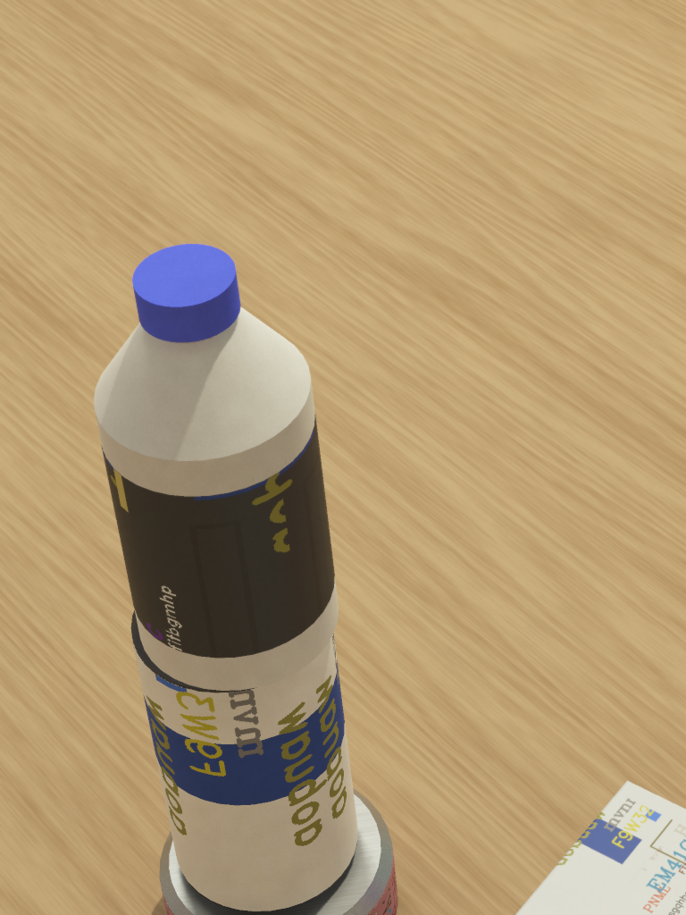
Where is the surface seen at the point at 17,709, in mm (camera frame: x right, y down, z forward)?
(-133, 103, 972)

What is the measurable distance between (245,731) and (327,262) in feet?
1.479

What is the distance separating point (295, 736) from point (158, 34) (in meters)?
0.672

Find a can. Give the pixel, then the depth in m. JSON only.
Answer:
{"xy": [255, 783], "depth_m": 0.790}

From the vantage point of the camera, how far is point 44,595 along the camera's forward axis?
3.350 feet

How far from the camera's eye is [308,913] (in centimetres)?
83.8

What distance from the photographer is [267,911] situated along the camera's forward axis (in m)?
0.835

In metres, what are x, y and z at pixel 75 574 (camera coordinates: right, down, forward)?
(-0.116, 0.050, 1.030)

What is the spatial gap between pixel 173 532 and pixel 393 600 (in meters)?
0.301

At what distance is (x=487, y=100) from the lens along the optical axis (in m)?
1.280

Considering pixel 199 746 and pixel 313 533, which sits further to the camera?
pixel 199 746

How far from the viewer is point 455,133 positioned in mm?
1259

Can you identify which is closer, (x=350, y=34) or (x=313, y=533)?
(x=313, y=533)

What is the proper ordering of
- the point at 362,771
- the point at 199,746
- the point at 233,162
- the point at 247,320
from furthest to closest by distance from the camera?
the point at 233,162, the point at 362,771, the point at 199,746, the point at 247,320

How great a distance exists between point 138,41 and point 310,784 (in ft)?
2.170

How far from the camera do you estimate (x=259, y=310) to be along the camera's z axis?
1.158 metres

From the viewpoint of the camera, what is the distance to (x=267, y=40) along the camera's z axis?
1.344m

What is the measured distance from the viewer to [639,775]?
918 mm
